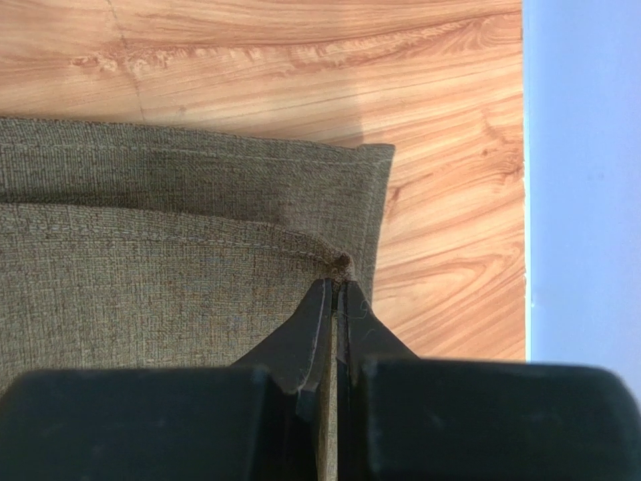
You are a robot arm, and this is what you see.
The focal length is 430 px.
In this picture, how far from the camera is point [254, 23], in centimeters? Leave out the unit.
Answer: 16.5
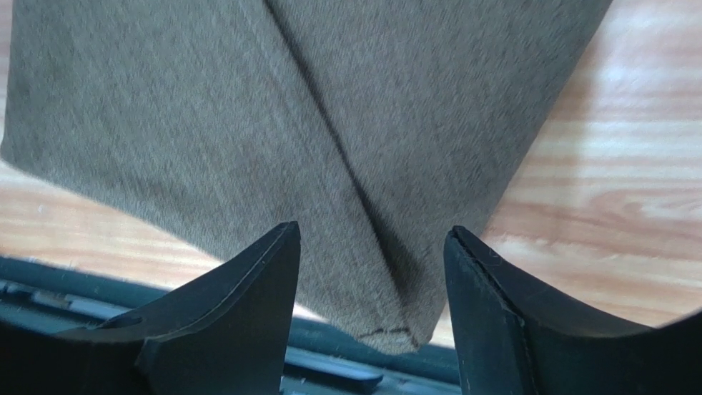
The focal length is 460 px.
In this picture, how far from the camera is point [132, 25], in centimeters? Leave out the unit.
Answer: 18.8
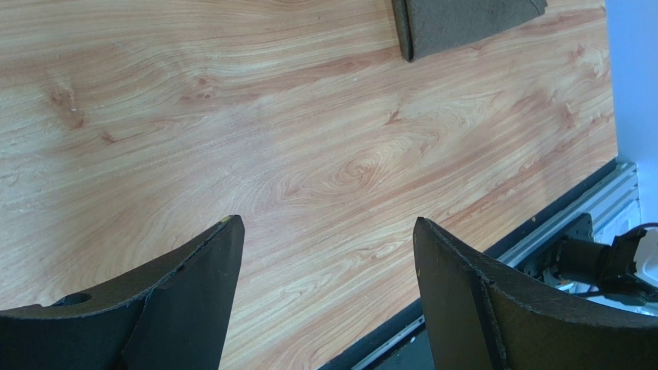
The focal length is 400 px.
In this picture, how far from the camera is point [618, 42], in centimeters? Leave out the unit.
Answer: 67.2
